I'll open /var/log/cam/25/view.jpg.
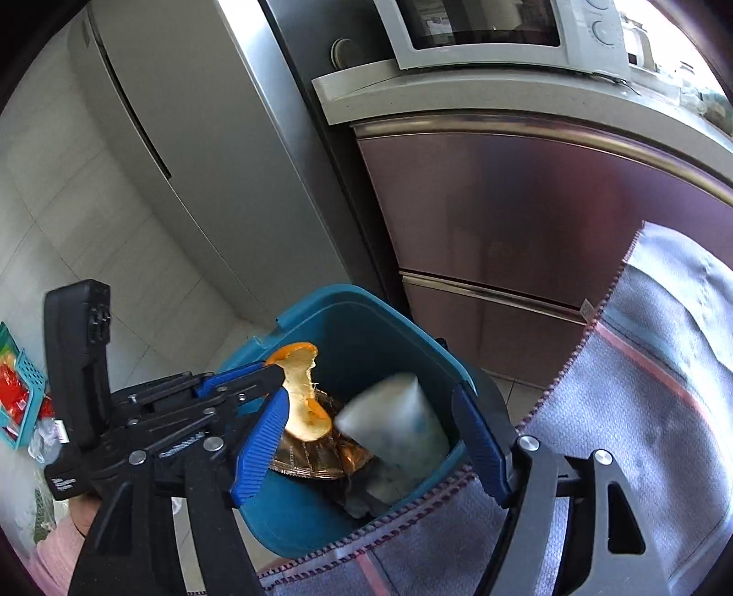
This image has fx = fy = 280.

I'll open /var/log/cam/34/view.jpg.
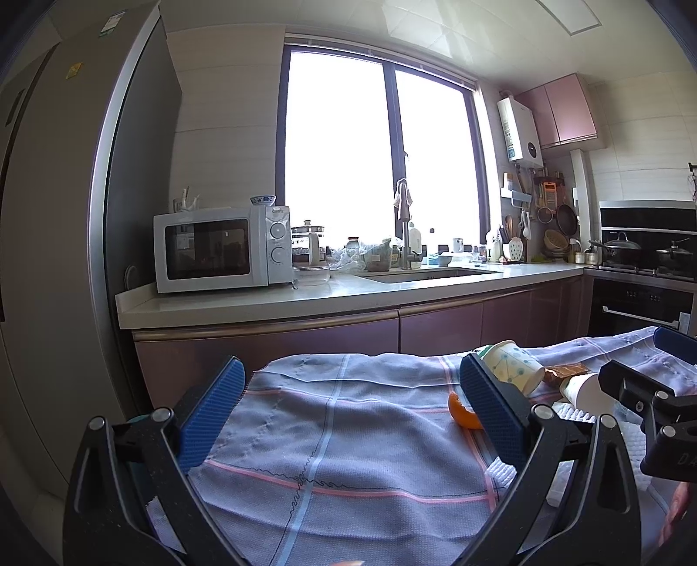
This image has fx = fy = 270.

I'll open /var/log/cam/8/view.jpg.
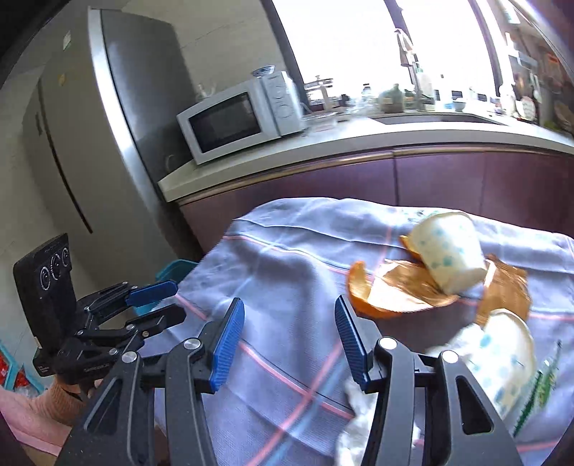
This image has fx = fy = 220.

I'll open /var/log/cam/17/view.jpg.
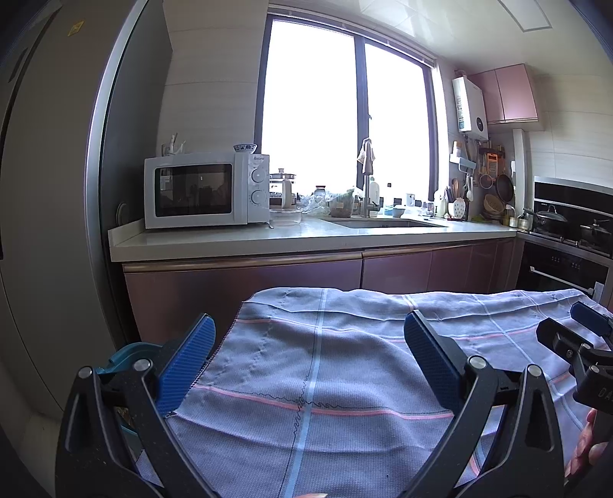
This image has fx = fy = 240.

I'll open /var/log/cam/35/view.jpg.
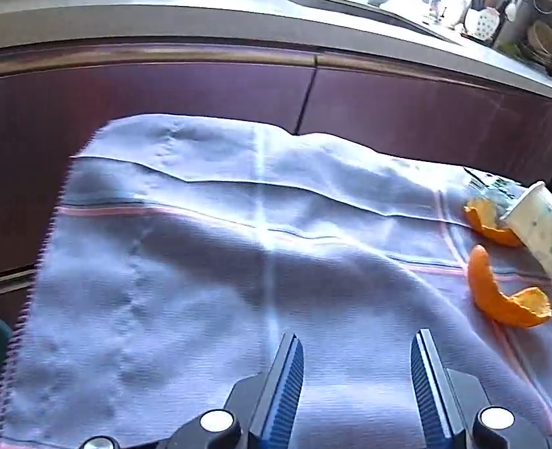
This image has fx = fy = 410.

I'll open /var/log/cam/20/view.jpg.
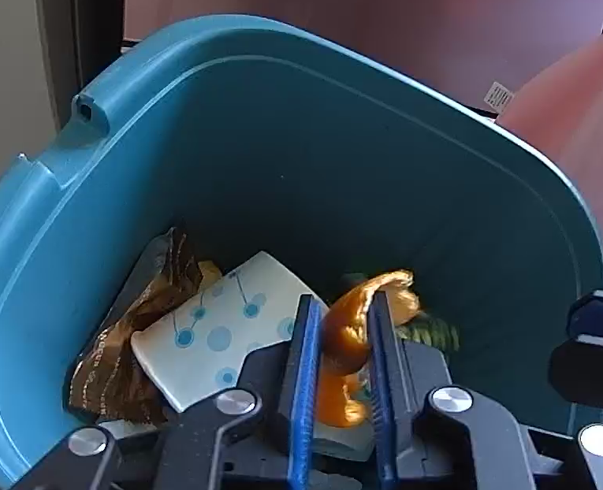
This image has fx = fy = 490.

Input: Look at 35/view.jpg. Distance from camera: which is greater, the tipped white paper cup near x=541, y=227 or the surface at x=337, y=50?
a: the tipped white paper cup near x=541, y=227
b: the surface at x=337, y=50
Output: b
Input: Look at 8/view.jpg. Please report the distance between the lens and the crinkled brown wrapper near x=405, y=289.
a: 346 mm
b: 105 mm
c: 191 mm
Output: c
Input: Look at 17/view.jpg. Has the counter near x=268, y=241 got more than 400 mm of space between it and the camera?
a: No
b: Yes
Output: b
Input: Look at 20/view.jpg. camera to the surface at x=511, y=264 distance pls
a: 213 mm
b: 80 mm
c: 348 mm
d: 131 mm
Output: a
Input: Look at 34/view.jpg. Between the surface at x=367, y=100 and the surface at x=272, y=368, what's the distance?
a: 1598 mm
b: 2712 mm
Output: a
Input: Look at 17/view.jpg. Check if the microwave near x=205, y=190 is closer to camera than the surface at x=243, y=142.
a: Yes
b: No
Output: a
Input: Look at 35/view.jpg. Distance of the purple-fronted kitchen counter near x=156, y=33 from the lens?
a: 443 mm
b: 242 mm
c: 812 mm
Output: a
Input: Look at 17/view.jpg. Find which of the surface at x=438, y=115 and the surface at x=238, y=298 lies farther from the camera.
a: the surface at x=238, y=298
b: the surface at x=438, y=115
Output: b
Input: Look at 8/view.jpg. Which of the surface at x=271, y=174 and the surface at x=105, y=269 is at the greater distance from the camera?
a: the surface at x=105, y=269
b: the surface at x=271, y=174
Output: a
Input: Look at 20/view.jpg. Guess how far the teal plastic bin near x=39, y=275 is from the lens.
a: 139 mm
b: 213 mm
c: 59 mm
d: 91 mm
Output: a
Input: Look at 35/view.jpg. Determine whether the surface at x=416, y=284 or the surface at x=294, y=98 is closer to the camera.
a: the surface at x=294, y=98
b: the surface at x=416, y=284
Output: b
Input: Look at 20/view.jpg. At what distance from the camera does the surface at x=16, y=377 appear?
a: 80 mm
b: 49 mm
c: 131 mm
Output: c
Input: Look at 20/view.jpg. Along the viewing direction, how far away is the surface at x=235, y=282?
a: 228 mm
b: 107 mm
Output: a
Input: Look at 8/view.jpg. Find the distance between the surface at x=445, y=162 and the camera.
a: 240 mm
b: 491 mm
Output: b
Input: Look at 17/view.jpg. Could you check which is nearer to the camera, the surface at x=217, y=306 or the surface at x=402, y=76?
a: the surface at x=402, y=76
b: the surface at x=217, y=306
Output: b
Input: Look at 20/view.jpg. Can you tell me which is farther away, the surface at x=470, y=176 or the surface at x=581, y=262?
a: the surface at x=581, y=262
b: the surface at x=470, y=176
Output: b
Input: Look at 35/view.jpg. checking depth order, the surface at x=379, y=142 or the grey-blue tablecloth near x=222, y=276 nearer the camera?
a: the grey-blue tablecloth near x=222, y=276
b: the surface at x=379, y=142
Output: a
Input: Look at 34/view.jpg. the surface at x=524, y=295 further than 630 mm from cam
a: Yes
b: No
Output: a
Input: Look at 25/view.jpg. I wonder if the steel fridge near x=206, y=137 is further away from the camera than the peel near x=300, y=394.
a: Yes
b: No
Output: a
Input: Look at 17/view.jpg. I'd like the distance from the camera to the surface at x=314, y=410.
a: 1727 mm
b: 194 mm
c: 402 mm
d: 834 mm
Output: b
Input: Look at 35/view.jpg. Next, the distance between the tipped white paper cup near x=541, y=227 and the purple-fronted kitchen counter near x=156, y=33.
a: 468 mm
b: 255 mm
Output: a
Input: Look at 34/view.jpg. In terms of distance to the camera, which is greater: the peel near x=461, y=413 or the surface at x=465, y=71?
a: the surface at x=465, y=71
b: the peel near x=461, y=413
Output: a
